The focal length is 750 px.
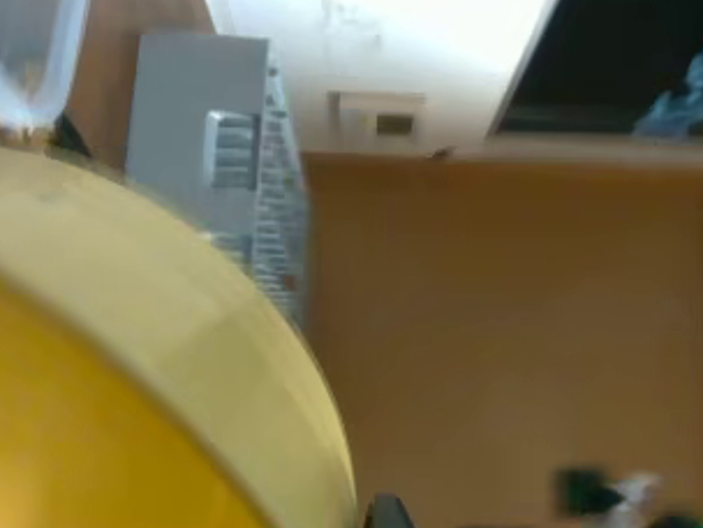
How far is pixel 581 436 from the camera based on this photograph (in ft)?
3.807

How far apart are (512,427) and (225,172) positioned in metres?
0.759

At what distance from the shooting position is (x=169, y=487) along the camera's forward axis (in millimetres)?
135

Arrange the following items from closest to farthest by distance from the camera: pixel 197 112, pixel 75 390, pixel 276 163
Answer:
pixel 75 390 < pixel 197 112 < pixel 276 163

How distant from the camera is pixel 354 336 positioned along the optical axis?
1187mm

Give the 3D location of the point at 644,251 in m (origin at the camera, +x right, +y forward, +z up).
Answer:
(0.477, 1.216, 0.021)

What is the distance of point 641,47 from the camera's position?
107.3 cm

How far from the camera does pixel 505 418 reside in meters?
1.165

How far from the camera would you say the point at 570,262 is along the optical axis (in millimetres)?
1211

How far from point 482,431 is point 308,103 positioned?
0.562 m

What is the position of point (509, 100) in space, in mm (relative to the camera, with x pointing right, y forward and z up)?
(236, 1116, 243)

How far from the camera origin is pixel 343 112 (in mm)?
1097

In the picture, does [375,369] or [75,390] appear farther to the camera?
[375,369]

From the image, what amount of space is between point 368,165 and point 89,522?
1121mm

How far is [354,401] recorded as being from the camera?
116.8cm

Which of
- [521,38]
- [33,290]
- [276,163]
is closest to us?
[33,290]

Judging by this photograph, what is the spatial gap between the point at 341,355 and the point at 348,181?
28.2 cm

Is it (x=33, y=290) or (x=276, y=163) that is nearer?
(x=33, y=290)

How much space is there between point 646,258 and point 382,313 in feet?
1.443

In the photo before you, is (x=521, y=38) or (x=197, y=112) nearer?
(x=197, y=112)

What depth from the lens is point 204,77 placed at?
0.584m

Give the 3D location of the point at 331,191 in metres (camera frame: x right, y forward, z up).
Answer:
(-0.032, 1.228, 0.118)

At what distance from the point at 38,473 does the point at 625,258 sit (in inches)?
46.81
